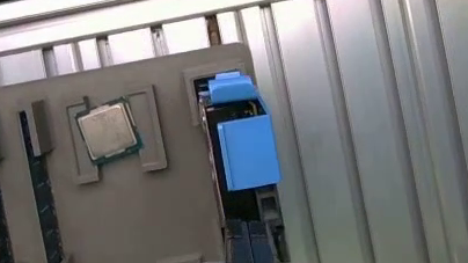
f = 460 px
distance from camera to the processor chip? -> 12 inches.
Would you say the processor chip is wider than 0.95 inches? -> Yes.
